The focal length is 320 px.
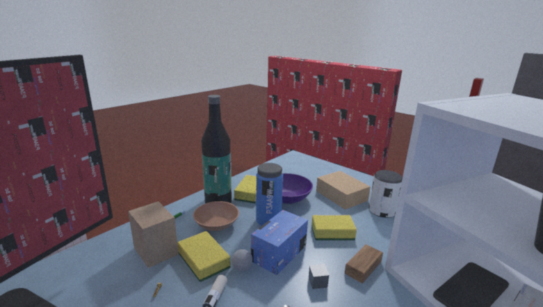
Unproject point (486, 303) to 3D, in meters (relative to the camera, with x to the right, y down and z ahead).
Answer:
(0.383, 0.267, 0.577)

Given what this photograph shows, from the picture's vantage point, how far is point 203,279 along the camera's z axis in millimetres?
638

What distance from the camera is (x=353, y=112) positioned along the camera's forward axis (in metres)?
1.769

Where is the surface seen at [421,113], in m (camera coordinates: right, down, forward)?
(0.253, -0.067, 0.547)

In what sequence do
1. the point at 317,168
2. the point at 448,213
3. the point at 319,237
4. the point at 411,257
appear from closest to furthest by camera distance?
1. the point at 448,213
2. the point at 411,257
3. the point at 319,237
4. the point at 317,168

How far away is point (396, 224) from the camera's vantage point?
63.6cm

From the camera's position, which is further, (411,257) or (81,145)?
(411,257)

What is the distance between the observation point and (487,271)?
65.3cm

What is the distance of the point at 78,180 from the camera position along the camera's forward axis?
0.581 m

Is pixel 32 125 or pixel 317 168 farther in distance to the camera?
pixel 317 168

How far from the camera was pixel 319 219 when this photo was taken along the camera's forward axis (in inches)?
31.33

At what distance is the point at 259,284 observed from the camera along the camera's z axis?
2.082 feet

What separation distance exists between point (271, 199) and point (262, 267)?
0.163m

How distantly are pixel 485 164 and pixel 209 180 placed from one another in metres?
0.641

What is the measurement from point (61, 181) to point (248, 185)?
19.25 inches

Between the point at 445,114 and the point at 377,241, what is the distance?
0.378 metres

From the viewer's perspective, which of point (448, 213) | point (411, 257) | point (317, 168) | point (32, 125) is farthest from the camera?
point (317, 168)

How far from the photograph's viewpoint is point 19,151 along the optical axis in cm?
48.6

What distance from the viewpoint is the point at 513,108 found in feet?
1.745

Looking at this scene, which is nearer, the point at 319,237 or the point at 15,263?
the point at 15,263

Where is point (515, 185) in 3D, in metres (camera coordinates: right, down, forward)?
(0.490, 0.064, 0.653)

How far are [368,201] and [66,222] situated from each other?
74.3 cm

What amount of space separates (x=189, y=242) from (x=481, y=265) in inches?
24.37
